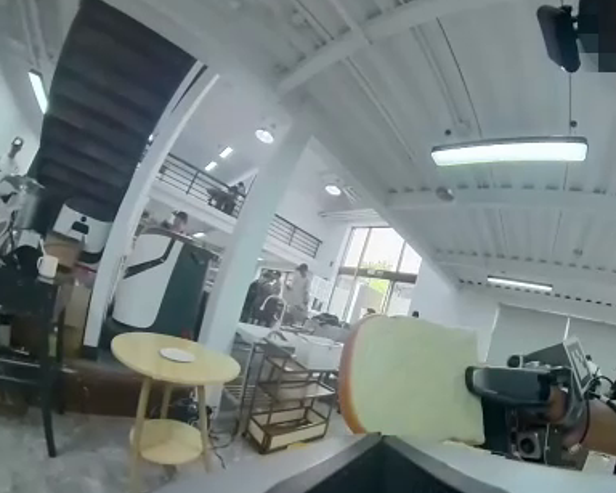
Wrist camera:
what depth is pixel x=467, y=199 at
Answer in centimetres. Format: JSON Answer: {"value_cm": 225}
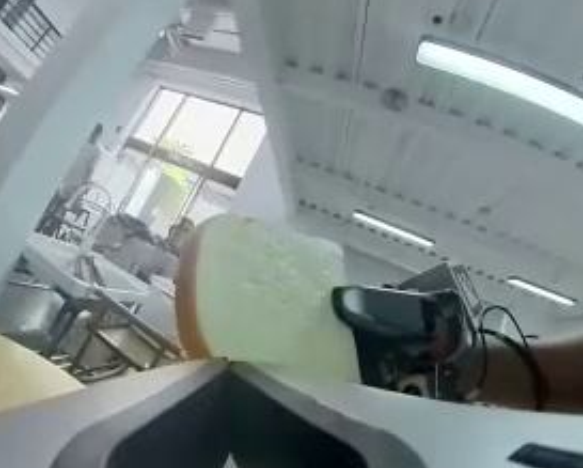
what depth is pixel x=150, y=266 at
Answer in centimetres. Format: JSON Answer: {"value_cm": 242}
